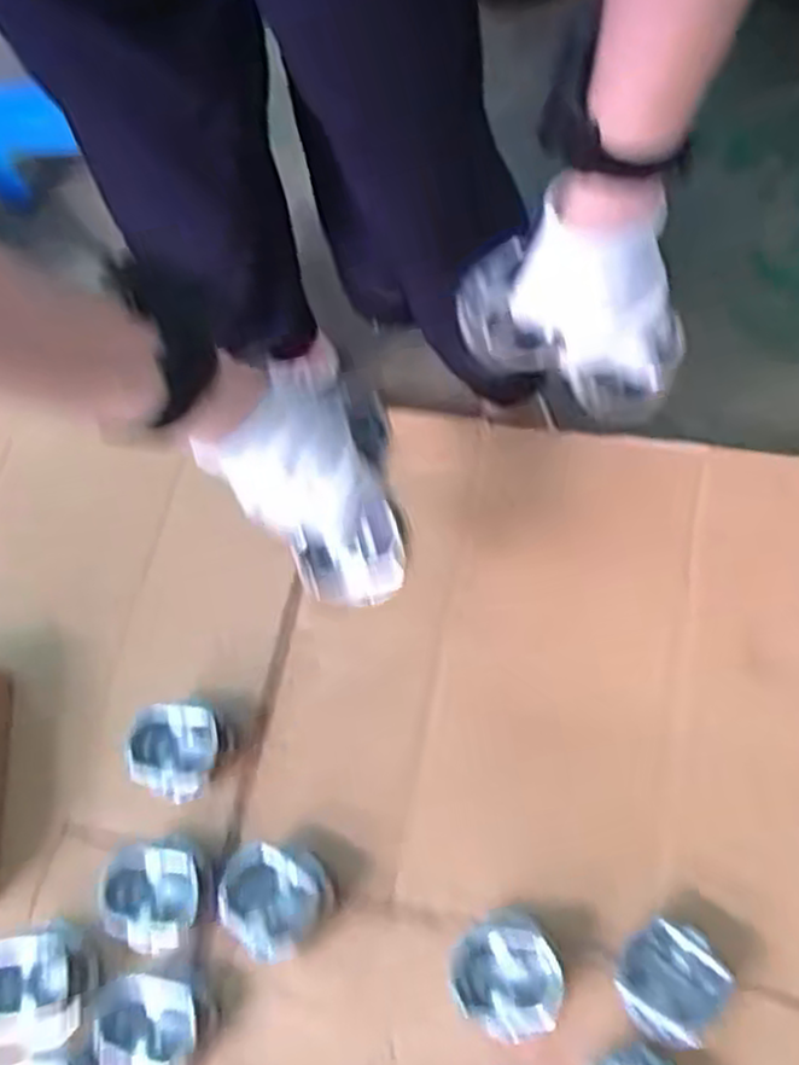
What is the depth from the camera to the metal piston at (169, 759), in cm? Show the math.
Opposite edges: (175, 701), (175, 805)
Real size across the view ≈ 8.6 cm
Size in pixels = 805 - 701 = 104 px
Focal length ≈ 940 px
Distance from the camera = focal length * real size / size in pixels = 940 * 8.6 / 104 = 77.7 cm
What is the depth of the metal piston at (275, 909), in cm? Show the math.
Opposite edges: (275, 844), (275, 962)
Real size across the view ≈ 9.1 cm
Size in pixels = 962 - 844 = 118 px
Distance from the camera = focal length * real size / size in pixels = 940 * 9.1 / 118 = 72.5 cm
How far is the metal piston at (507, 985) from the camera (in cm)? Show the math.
Opposite edges: (507, 909), (507, 1043)
Real size across the view ≈ 9.9 cm
Size in pixels = 1043 - 909 = 134 px
Distance from the camera = focal length * real size / size in pixels = 940 * 9.9 / 134 = 69.4 cm
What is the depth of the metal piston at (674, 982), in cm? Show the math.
Opposite edges: (622, 948), (720, 1015)
Real size across the view ≈ 8.5 cm
Size in pixels = sqrt((720 - 622)^2 + (1015 - 948)^2) = 119 px
Distance from the camera = focal length * real size / size in pixels = 940 * 8.5 / 119 = 67.1 cm
